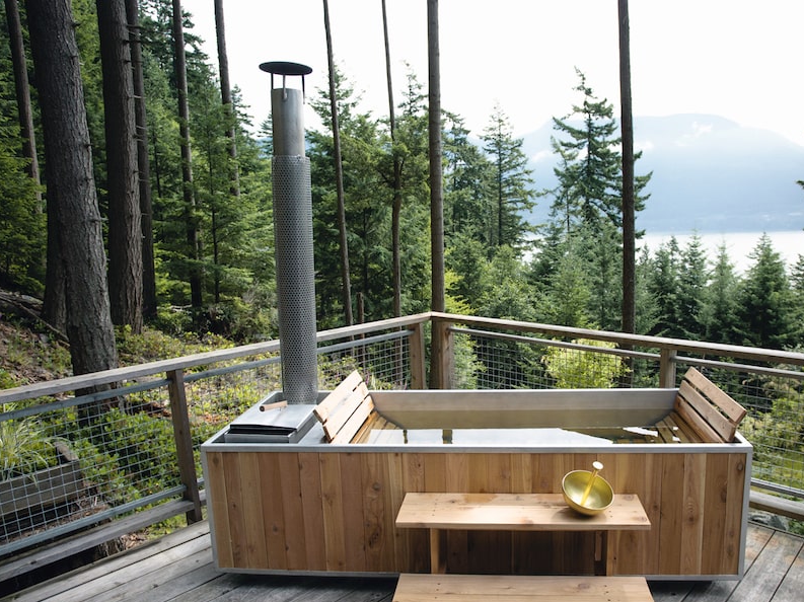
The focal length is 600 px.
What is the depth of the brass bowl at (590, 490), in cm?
221.1
